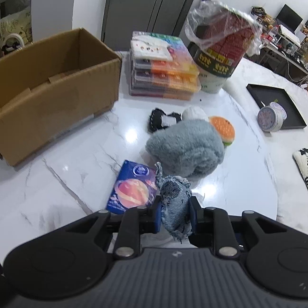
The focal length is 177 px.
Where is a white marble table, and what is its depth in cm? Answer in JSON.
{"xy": [72, 152], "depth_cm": 22.0}
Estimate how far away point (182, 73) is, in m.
0.311
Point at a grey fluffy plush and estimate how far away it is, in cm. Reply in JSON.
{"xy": [185, 148], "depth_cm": 19.7}
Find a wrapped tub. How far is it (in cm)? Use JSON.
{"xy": [220, 47], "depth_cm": 29.3}
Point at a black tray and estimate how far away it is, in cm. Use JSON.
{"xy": [289, 113], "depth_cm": 101.7}
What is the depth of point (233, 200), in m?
0.266
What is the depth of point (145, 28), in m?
1.400
